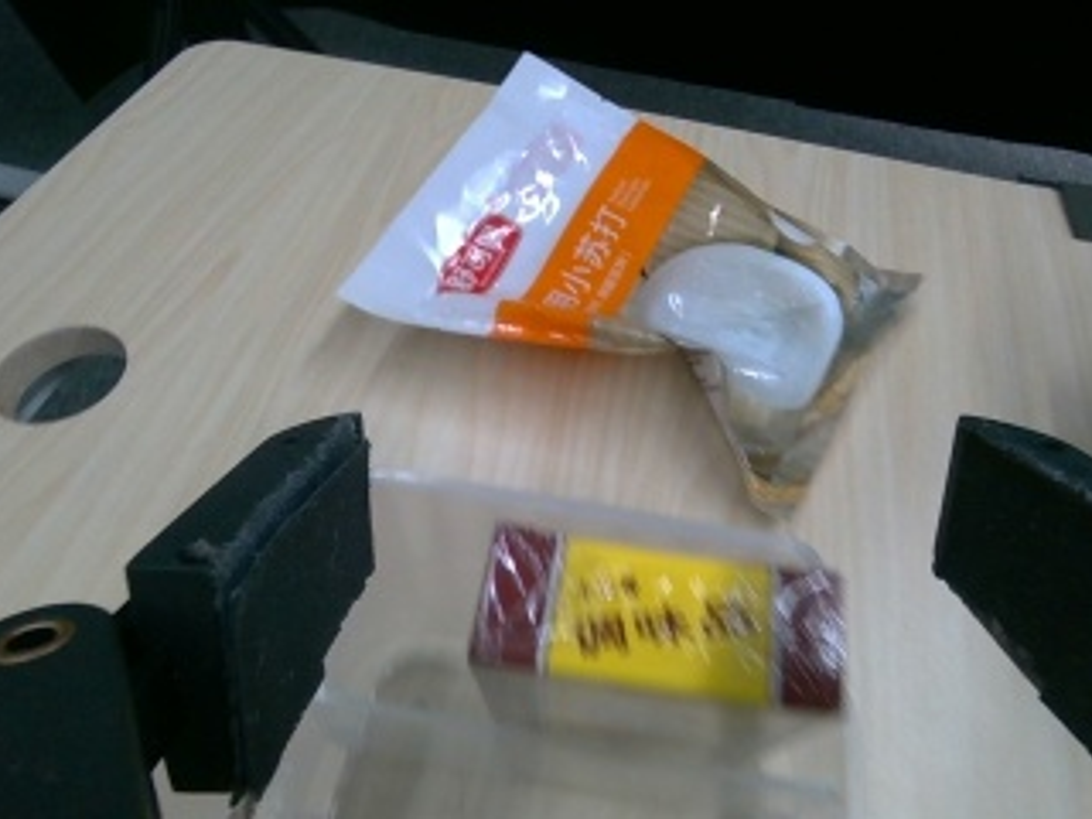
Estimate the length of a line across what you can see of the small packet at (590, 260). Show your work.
Physical size ~ 19.7 cm
Edge pixels: (432, 174), (845, 400)
Size in pixels = sqrt((845 - 432)**2 + (400 - 174)**2) = 471 px
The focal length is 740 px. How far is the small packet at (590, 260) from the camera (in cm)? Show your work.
Depth = focal length * physical size / size in pixels = 740 * 19.7 / 471 = 31.0 cm
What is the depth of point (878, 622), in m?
0.25
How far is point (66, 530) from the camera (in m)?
0.26
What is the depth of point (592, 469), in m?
0.28
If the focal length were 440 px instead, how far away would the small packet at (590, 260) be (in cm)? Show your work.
Depth = focal length * physical size / size in pixels = 440 * 19.7 / 471 = 18.4 cm
